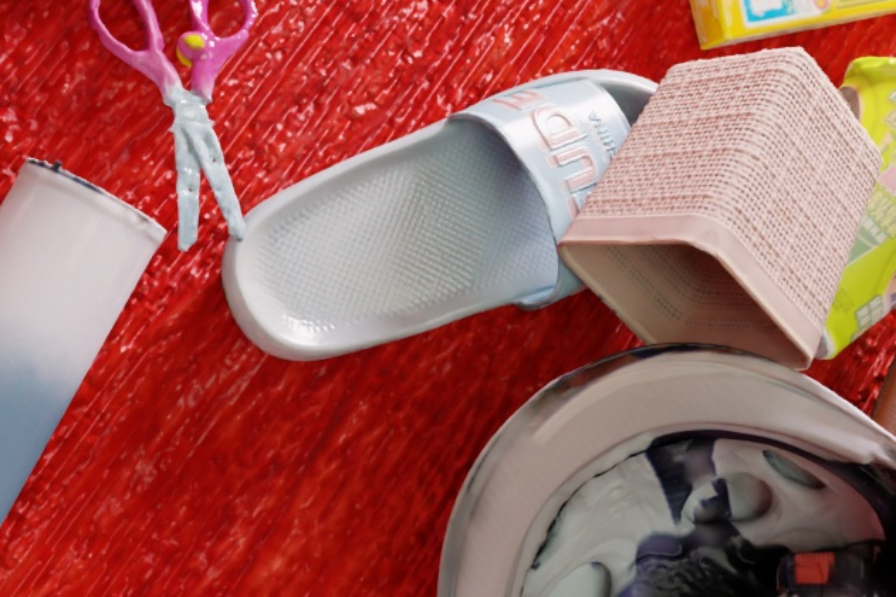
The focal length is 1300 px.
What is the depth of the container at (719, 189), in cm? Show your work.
Edges: (773, 49), (674, 342)
Real size ≈ 13.3 cm
Apparent size = √((773 − 674)² + (342 − 49)²) = 309 px
Depth = focal length × real size / apparent size = 1300 × 13.3 / 309 = 56.0 cm
